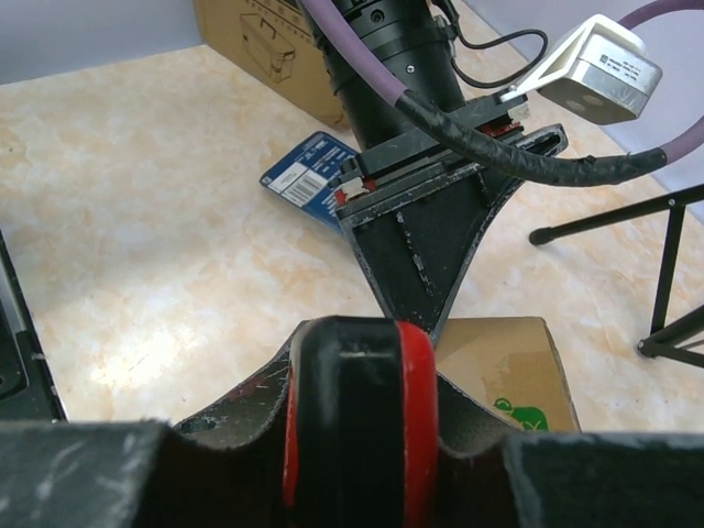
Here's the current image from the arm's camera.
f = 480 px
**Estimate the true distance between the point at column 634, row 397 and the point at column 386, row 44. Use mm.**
410

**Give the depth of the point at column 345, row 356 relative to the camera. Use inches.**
2.9

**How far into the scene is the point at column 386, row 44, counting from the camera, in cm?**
20.6

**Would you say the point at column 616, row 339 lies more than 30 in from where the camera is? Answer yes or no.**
no

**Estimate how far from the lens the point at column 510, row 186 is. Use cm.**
20.3

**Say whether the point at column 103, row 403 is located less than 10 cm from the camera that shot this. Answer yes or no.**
no

